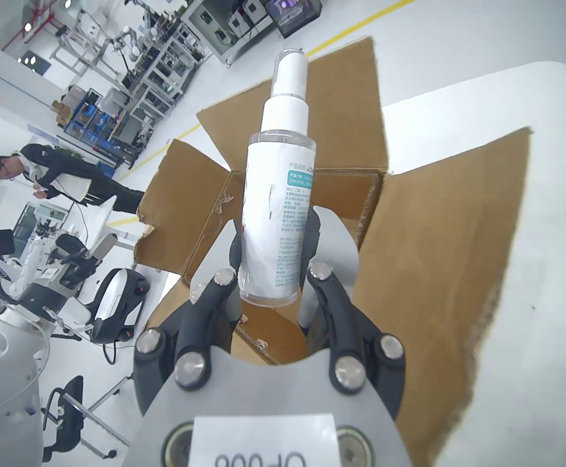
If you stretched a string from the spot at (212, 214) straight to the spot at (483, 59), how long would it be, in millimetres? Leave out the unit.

1530

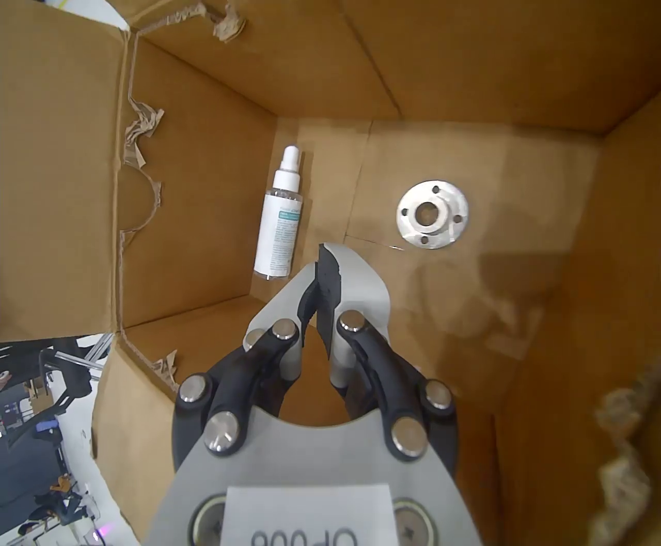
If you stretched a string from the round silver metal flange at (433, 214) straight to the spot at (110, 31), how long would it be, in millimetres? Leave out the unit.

260

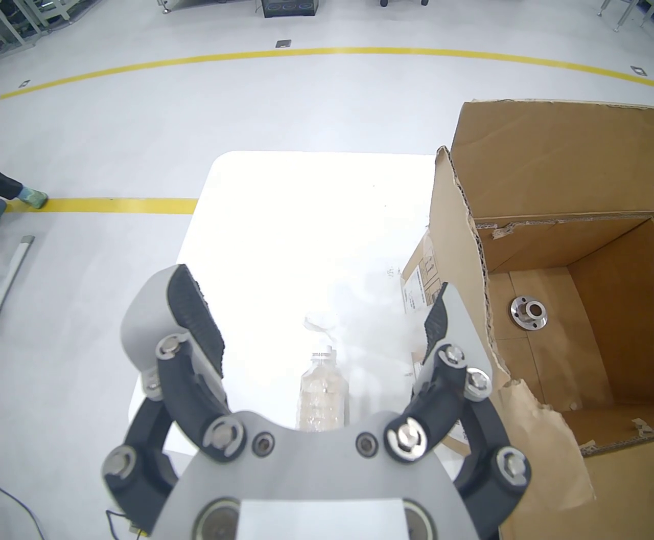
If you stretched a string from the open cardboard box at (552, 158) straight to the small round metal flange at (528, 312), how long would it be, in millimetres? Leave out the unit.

247

